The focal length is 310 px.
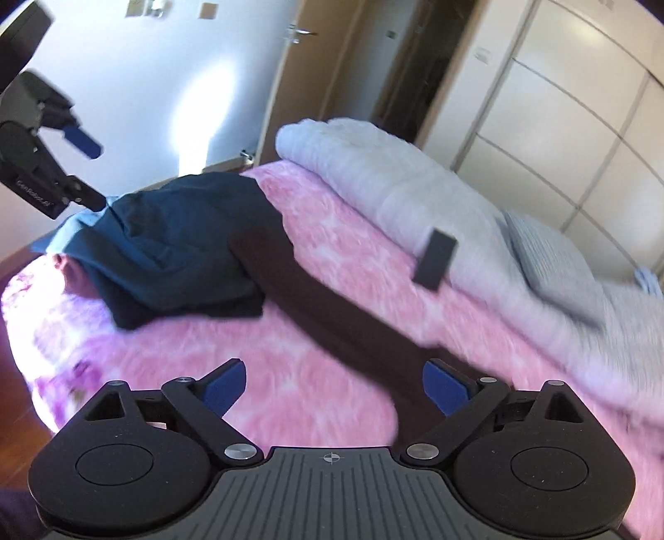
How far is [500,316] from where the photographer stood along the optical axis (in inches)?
28.06

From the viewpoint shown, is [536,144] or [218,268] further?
[536,144]

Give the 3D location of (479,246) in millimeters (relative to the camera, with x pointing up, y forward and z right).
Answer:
(115, 705, 401)

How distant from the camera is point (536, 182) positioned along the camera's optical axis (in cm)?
146.9

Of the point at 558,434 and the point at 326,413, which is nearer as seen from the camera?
the point at 558,434

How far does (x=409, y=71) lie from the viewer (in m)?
1.997

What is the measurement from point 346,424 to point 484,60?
6.429 ft

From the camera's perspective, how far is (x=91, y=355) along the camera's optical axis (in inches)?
13.69

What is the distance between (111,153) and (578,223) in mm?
3012

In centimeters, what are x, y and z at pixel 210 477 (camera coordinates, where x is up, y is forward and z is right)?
(-3.7, 4.9, -2.2)

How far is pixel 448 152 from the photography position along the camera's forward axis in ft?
5.410

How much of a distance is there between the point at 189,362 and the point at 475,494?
1.382ft

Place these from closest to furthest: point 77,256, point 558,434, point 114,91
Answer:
point 558,434
point 77,256
point 114,91

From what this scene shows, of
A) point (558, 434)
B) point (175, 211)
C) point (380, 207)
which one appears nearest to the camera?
point (558, 434)

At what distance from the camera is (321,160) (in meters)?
0.794

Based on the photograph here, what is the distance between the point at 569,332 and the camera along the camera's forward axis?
61.8 centimetres

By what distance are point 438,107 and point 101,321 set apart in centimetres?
192.1

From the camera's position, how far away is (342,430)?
0.403 m

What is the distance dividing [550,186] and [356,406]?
1.895 meters

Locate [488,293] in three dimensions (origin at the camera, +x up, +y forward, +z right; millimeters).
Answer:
(-7, 696, 419)

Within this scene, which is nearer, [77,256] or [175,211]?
[77,256]

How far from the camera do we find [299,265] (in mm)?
576

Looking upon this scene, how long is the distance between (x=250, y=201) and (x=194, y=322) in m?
0.289
